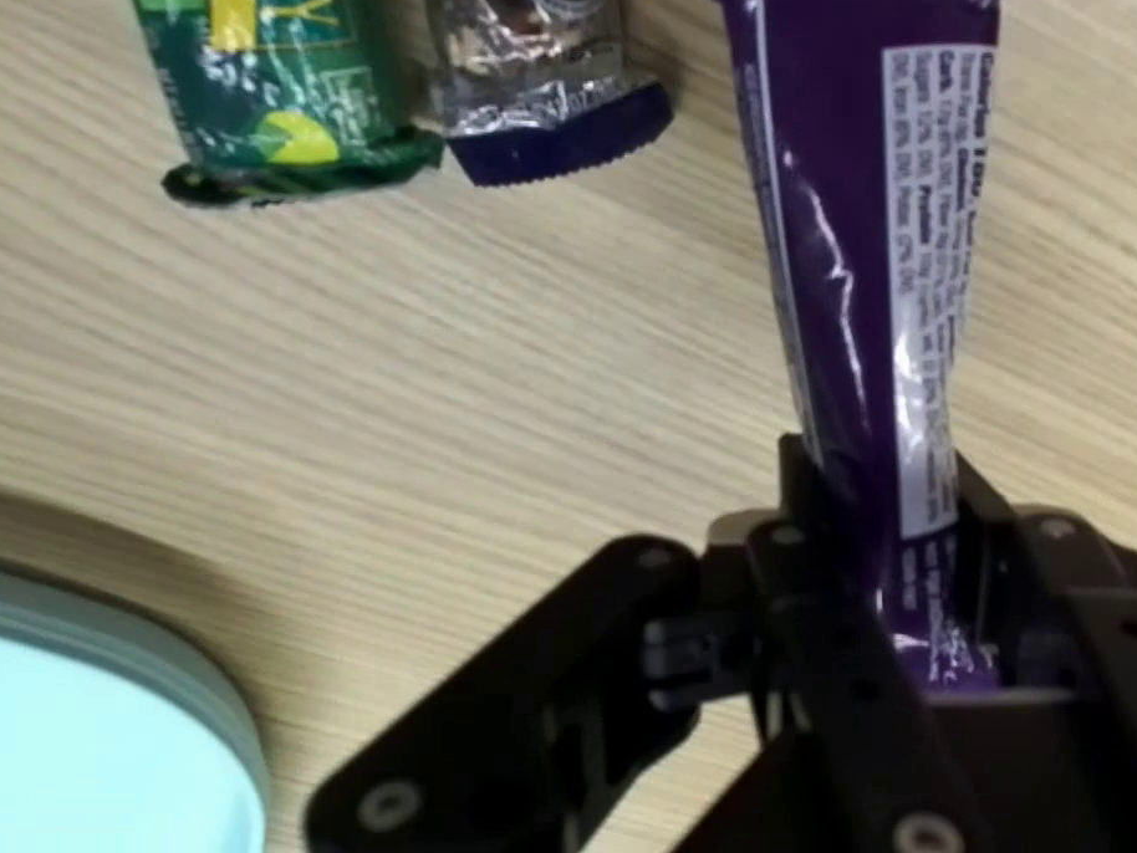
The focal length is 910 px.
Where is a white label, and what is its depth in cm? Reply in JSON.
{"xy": [933, 73], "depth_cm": 11.1}
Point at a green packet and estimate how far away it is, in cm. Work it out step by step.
Pixel: (264, 27)
Edges: (162, 87), (390, 47)
Span in the image = √((390 − 162)² + (87 − 47)²) = 231 px
Actual span ≈ 3.9 cm
Distance from the camera = focal length × actual span ÷ span in the image = 910 × 3.9 ÷ 231 = 15.4 cm
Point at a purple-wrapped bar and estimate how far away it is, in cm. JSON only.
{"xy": [861, 34], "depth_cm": 10.9}
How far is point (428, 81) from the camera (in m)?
0.182
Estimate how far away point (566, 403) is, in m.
0.224
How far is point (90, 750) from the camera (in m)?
0.273
